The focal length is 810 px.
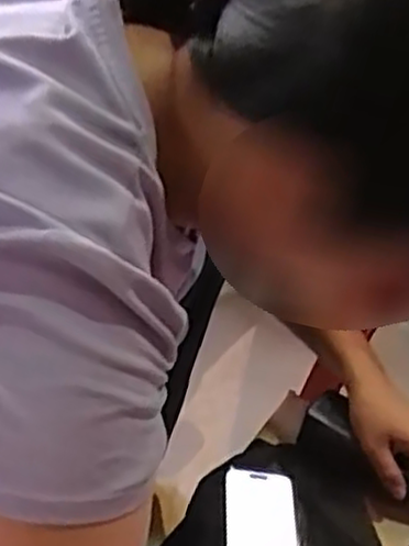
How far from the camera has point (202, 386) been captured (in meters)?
1.662

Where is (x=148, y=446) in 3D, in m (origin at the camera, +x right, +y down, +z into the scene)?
(-0.034, 0.106, 0.487)

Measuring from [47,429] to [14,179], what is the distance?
0.457ft

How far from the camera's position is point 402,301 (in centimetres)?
61.5

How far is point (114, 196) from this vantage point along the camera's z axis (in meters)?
0.478

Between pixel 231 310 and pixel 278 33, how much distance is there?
1.005 metres

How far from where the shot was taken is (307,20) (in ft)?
1.670

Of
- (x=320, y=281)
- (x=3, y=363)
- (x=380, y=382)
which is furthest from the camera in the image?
(x=380, y=382)

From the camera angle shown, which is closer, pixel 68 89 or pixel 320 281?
pixel 68 89

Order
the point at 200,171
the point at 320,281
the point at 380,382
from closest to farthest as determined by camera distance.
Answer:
1. the point at 200,171
2. the point at 320,281
3. the point at 380,382

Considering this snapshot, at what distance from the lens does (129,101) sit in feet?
1.661

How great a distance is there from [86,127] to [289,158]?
0.401 feet

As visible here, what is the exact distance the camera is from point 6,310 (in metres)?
0.446

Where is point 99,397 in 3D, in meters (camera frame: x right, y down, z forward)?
(-0.060, 0.070, 0.454)

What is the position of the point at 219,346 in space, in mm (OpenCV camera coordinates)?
(29, 146, 1595)

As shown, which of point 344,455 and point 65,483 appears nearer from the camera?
point 65,483

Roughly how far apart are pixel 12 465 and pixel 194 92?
253mm

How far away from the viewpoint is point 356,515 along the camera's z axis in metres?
0.787

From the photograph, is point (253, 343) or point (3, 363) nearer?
point (3, 363)

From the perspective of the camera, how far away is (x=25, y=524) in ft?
1.481

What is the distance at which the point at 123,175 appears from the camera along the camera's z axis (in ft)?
1.594

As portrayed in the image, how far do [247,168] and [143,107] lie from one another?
0.247 ft

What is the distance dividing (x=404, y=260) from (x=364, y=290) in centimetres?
5.1
